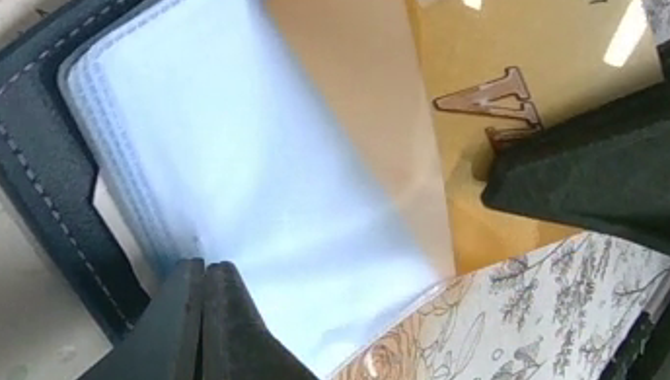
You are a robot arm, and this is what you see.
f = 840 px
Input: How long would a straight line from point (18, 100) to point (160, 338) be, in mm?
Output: 43 mm
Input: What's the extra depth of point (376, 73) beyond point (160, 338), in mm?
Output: 46 mm
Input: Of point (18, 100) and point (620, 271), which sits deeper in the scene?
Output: point (620, 271)
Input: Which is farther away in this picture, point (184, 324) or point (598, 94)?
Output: point (598, 94)
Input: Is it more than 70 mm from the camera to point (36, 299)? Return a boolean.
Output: true
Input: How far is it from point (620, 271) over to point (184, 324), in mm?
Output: 281 mm
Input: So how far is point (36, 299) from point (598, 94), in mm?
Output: 104 mm
